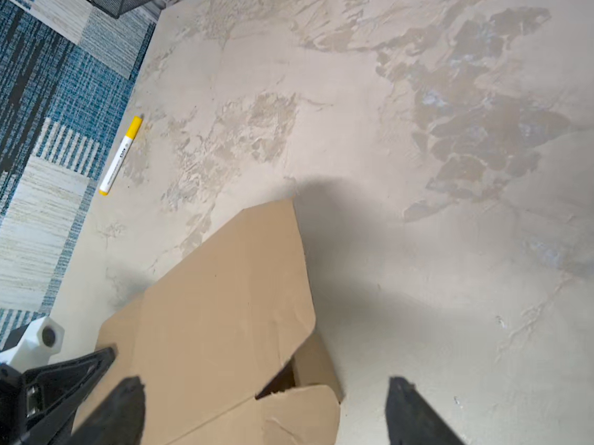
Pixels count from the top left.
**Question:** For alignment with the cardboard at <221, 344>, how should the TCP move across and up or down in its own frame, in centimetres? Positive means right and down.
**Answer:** -2.5, 9.7

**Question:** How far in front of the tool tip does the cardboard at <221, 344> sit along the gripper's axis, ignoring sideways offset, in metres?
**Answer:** 0.107

